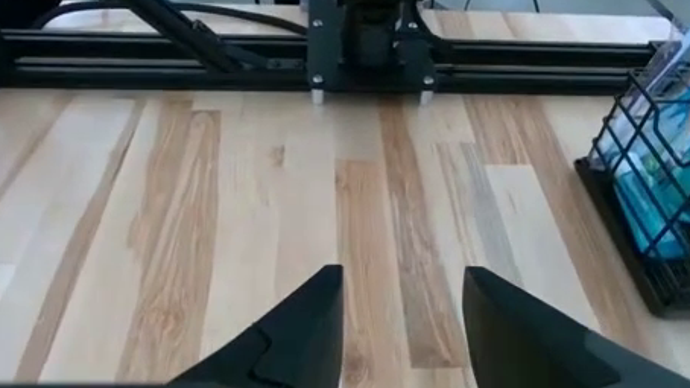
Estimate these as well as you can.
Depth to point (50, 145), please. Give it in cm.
43
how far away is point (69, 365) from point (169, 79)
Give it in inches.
11
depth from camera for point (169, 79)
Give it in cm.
48
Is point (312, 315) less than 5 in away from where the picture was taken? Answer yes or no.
Yes
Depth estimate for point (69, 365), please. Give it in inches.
12
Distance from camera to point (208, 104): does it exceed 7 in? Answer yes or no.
Yes
